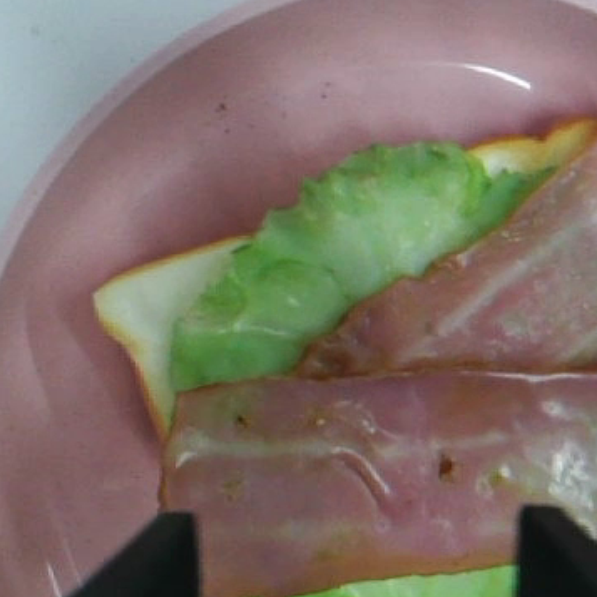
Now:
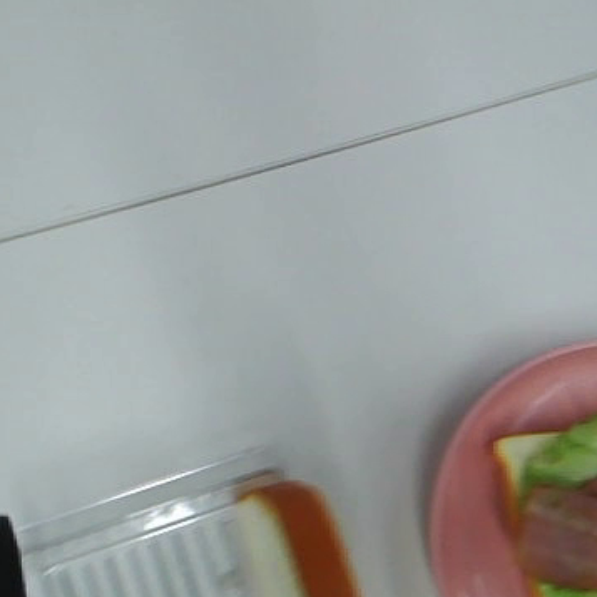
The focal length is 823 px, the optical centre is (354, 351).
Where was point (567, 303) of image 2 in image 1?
out of view
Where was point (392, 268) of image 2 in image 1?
out of view
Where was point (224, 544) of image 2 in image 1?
out of view
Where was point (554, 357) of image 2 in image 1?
[179, 50]
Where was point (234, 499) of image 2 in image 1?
out of view
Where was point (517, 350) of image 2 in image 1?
[121, 47]
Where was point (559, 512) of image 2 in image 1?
[253, 432]
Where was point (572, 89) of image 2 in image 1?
out of view
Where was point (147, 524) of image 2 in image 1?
out of view
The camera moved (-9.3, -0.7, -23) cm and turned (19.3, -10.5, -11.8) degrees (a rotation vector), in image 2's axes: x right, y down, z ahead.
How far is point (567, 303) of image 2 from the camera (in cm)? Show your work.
Same point in image 1: out of view, so can't triangulate
Estimated depth ≈ 44.0 cm
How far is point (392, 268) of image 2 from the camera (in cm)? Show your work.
Same point in image 1: out of view, so can't triangulate
Estimated depth ≈ 43.8 cm
